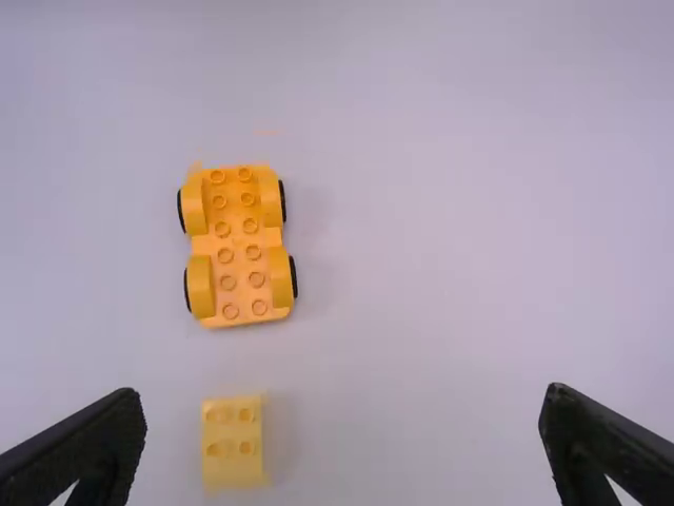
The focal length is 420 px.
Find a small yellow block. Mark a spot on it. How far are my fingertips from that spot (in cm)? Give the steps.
Where the fingertips would meet: at (341, 409), depth ≈ 9.5 cm
Small yellow block: at (233, 421), depth ≈ 21.9 cm
Ahead = object depth - fingertip depth = 21.9 - 9.5 = 12.4 cm
Right of the fingertips ≈ -5.7 cm
Down from the fingertips ≈ 5.2 cm
Total distance = √(ahead² + right² + down²) = √(12.4² + (-5.7)² + 5.2²) = 14.6 cm
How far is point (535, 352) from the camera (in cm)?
27.1
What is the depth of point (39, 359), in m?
0.232
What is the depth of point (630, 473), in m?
0.067
